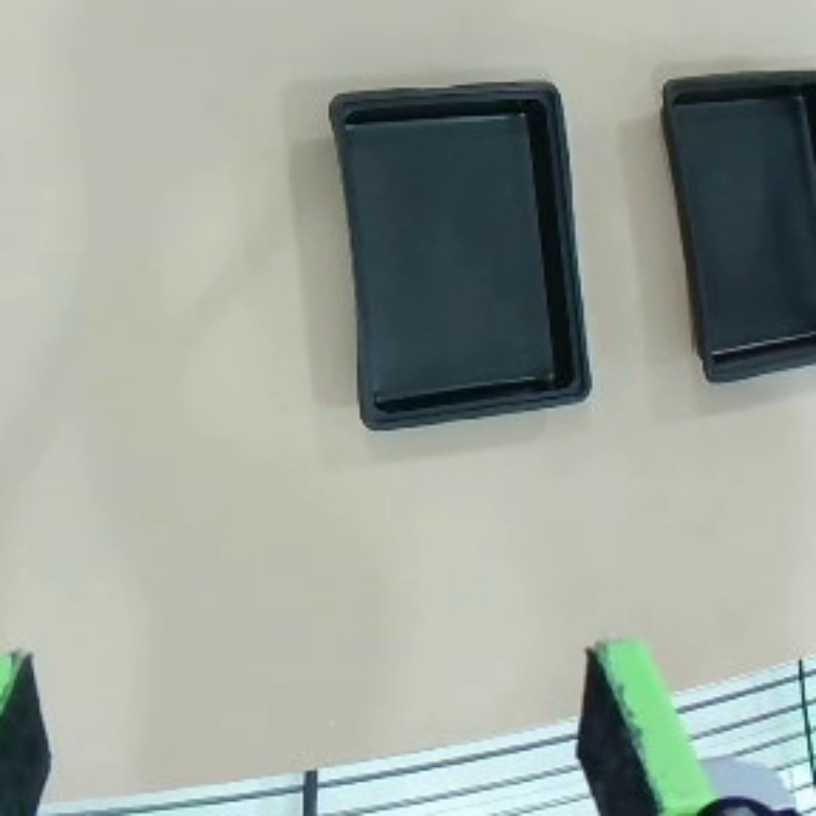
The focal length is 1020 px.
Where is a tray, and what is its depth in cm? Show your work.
Pixel: (454, 171)
Edge pixels: (445, 88), (476, 415)
Size in the image = sqrt((476 - 445)^2 + (415 - 88)^2) = 328 px
True size: about 18.9 cm
Distance from the camera = focal length * true size / size in the image = 1020 * 18.9 / 328 = 58.8 cm
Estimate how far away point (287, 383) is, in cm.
59.3
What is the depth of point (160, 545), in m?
0.588
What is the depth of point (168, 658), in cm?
59.2
